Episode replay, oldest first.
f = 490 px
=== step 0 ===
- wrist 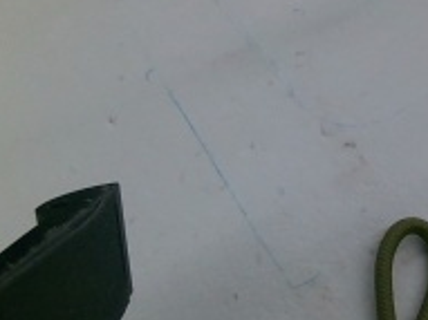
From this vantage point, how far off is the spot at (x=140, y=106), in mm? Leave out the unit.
264
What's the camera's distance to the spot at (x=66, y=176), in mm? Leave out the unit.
248
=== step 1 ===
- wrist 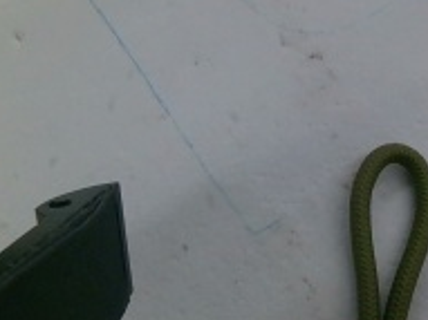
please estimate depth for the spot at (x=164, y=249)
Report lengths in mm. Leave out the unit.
172
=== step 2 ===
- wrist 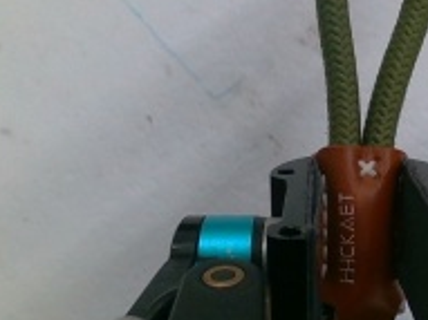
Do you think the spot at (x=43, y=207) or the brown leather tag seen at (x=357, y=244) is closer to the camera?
brown leather tag seen at (x=357, y=244)
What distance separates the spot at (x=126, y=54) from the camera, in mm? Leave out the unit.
182
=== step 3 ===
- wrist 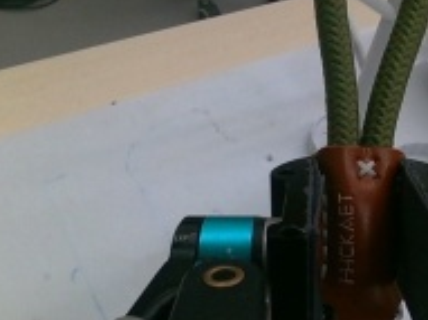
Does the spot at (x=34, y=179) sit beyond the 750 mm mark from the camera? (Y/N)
N
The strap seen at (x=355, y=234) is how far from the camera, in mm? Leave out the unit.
87
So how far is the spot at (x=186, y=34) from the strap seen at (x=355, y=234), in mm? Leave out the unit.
391
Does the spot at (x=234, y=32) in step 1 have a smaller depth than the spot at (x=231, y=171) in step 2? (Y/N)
N
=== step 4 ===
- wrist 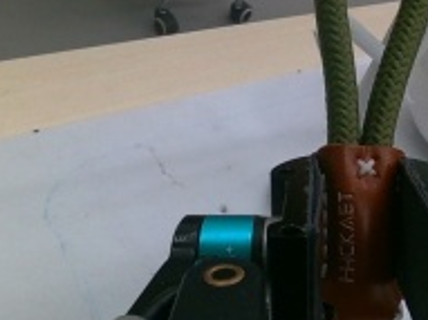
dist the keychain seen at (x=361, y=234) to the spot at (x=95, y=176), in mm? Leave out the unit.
241
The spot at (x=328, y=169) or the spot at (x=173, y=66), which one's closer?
spot at (x=328, y=169)
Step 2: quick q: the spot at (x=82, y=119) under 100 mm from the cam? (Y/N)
N
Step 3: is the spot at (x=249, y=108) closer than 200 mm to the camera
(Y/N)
N
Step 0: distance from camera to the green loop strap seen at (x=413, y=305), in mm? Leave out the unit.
181
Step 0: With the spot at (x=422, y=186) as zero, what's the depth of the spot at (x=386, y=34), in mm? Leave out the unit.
55
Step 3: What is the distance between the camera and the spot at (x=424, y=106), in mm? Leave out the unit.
378
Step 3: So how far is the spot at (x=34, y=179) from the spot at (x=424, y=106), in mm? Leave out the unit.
294
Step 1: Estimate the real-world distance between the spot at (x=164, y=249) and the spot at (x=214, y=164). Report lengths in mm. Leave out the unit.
35
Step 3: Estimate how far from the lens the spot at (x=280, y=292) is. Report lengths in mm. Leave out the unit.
76
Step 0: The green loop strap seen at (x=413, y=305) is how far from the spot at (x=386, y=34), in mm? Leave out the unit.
154
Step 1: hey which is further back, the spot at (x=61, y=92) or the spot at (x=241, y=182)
spot at (x=61, y=92)
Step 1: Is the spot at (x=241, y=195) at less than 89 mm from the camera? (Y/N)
N
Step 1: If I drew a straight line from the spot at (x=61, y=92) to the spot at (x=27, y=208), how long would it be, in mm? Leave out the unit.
47
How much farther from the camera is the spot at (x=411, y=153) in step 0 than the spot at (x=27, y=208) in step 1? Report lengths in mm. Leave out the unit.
33
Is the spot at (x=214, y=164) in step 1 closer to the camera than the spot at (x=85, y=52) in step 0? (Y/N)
Y
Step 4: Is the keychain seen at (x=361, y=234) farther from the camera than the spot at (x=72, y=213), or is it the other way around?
spot at (x=72, y=213)
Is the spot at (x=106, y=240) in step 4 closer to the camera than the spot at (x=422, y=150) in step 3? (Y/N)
Y
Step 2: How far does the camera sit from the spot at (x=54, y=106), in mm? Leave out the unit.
182
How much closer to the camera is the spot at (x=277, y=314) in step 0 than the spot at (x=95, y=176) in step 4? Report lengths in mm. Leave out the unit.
117
